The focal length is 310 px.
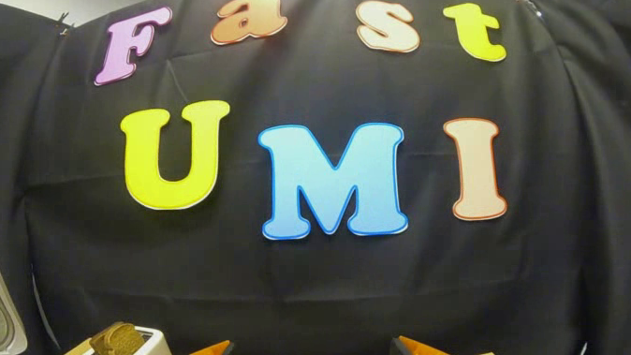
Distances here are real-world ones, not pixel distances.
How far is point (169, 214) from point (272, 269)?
32.5 cm

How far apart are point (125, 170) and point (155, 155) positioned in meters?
0.106

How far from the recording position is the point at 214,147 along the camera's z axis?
0.770 m

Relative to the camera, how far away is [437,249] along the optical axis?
0.701m

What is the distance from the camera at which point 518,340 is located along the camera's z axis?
619 millimetres

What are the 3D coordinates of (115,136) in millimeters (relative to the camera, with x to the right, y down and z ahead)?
(-591, -162, 762)

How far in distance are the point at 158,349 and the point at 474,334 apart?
0.790 metres

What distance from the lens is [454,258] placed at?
0.691 metres

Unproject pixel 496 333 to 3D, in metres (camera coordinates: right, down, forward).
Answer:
(0.519, 0.476, 0.635)

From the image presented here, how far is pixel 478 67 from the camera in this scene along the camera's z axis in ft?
2.565

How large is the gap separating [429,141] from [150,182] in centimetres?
75.4

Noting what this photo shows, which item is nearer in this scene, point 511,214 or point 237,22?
point 511,214

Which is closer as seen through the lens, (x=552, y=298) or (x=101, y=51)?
(x=552, y=298)

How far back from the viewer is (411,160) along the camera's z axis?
0.750m

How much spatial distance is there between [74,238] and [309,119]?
0.802m

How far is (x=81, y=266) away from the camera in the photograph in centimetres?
68.4

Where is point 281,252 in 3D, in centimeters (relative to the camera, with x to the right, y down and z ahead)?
(-8.4, 20.7, 72.1)

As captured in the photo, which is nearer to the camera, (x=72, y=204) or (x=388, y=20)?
(x=72, y=204)

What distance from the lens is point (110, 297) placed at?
695 millimetres

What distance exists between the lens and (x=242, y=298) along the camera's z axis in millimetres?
704

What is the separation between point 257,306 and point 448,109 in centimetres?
78.5
